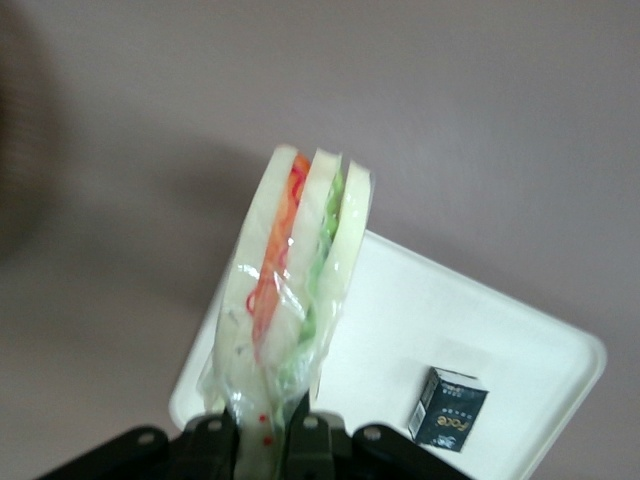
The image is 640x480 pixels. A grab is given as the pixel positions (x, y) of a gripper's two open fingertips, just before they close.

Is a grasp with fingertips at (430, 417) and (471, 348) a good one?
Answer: No

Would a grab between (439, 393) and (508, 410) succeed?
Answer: No

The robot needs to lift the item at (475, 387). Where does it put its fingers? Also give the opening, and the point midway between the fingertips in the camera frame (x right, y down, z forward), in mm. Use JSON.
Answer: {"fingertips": [[409, 379], [490, 385]], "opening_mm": 81, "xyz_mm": [125, 134, 378]}

